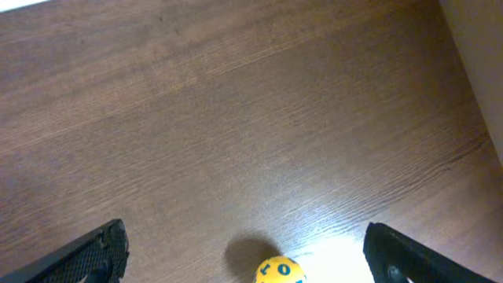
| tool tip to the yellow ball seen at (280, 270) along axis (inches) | 5 |
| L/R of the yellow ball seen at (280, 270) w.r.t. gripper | right |
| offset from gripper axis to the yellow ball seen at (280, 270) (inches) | 1 right / 8 down |
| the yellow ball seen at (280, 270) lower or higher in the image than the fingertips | lower |
